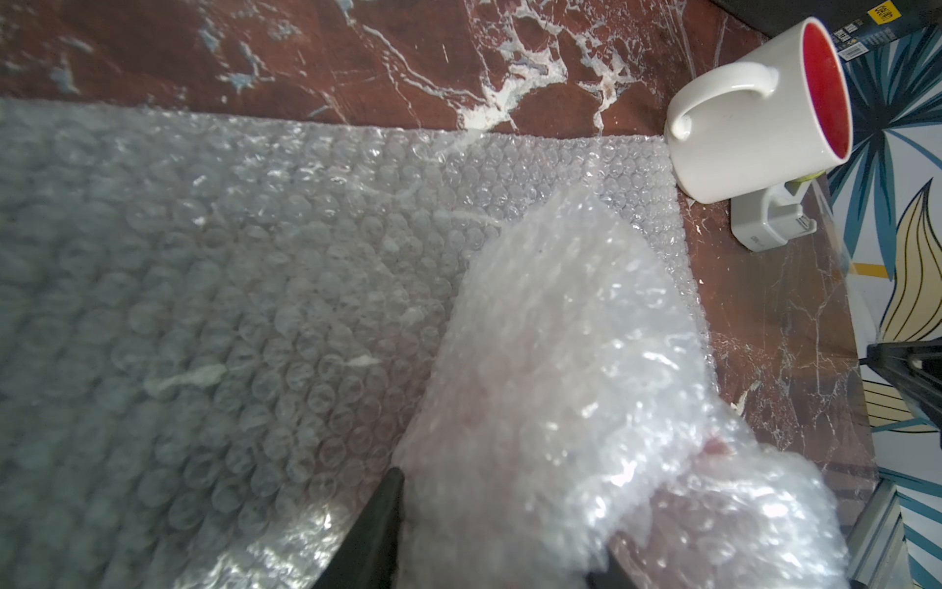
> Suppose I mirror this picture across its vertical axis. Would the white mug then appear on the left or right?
left
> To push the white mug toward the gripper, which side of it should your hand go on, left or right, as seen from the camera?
right
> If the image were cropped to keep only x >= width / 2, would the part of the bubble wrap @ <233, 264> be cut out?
yes
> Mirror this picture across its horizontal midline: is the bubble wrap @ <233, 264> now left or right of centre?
left
